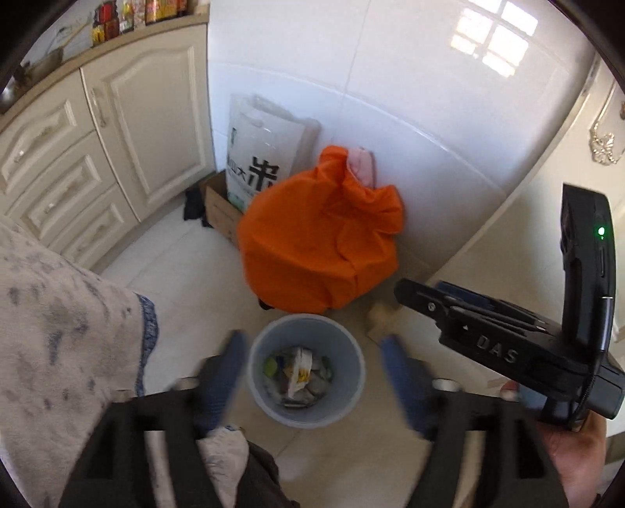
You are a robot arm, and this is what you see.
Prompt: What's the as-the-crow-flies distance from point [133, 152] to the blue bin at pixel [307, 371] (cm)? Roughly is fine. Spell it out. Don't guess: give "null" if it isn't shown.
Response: Eighty-seven centimetres.

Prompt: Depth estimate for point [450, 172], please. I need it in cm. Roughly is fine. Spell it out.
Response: Forty-one centimetres.

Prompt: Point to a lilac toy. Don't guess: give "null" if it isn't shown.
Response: null

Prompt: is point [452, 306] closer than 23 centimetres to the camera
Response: Yes.

